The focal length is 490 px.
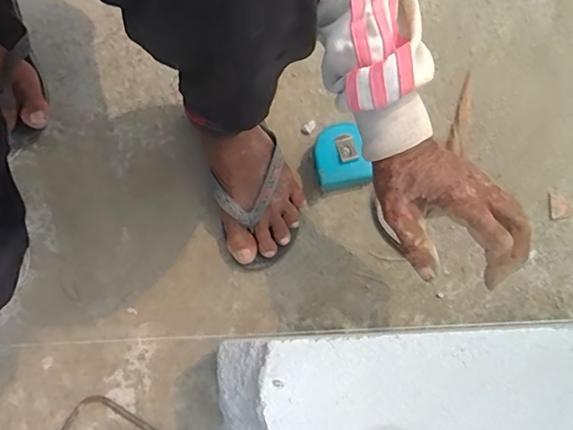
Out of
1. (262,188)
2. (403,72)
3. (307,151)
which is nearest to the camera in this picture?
(403,72)

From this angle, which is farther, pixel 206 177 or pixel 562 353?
pixel 206 177

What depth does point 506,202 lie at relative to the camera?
1.277 ft

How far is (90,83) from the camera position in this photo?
663 millimetres

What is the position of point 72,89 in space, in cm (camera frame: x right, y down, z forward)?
(-28.5, -16.7, 65.9)

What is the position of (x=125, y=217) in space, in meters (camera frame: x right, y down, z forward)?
(-0.203, 0.003, 0.621)

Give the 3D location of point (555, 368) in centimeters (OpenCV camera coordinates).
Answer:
(20.9, 11.9, 37.3)

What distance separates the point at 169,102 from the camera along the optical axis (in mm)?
653

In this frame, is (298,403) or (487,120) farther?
(487,120)

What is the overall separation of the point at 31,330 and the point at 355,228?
0.409 m

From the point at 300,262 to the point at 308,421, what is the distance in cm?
25.0

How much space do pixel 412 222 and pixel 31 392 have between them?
0.481 m

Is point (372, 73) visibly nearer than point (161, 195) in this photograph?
Yes

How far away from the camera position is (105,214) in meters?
0.623

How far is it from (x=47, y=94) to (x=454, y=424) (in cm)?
61.7

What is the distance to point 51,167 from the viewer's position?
63.5 centimetres

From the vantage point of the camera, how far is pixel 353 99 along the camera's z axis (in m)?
0.377

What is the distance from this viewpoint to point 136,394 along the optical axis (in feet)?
1.867

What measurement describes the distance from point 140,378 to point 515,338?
0.412 m

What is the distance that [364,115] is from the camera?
40.6cm

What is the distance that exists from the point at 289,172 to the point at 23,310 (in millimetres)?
361

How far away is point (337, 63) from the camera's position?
15.41 inches

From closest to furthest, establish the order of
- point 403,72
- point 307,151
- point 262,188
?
1. point 403,72
2. point 262,188
3. point 307,151
